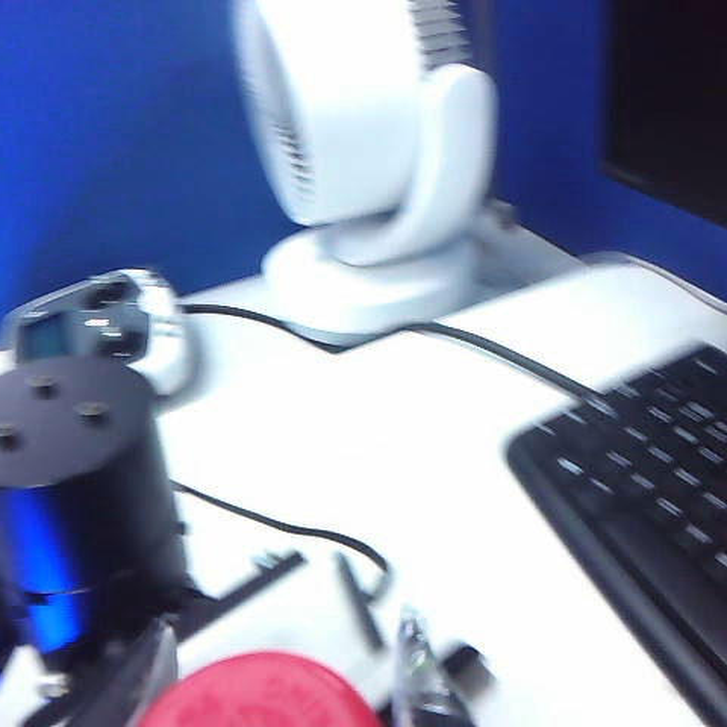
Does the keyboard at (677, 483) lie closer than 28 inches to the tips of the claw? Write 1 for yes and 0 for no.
1

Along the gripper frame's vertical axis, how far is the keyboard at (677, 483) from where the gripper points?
Move the gripper 15.6 centimetres down.

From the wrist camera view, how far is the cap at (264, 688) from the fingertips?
About 1.2 centimetres from the cap at (264, 688).

